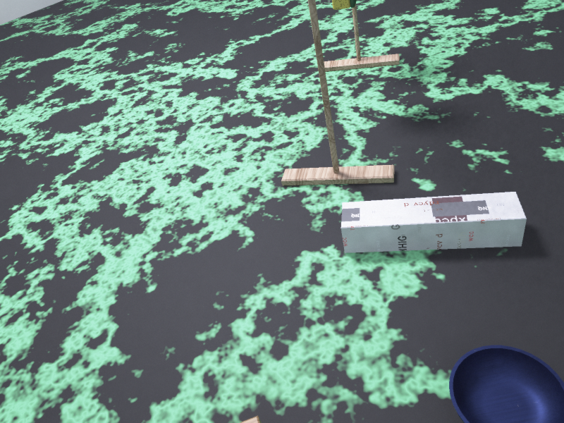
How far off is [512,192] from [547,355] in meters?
0.18

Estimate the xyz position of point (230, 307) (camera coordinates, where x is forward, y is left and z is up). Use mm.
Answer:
(519, 59, -108)

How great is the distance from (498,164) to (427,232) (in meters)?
0.19

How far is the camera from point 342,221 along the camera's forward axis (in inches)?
20.83

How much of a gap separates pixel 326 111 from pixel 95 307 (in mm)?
379

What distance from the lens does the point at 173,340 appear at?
1.637 feet

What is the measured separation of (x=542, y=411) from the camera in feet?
1.20

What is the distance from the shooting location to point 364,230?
1.705ft

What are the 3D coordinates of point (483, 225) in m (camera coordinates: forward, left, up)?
(0.492, -0.217, -0.016)

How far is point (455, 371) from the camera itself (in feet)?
1.26

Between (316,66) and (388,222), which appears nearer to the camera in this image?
(388,222)

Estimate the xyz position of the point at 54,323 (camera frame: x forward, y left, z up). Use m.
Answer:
(0.553, 0.274, -0.136)

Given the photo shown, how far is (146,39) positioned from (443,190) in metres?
1.12

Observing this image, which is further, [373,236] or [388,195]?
[388,195]

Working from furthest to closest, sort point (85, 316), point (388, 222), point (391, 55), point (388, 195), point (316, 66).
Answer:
point (316, 66) > point (391, 55) > point (388, 195) > point (85, 316) > point (388, 222)

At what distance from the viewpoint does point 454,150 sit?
66.2 centimetres

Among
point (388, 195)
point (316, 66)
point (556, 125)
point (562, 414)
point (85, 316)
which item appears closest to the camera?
point (562, 414)

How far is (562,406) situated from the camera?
1.161 feet

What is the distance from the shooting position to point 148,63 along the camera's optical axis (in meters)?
1.22

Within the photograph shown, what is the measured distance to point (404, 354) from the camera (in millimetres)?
433

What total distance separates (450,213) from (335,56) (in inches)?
24.08

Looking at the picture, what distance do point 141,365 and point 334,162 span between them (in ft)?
1.17
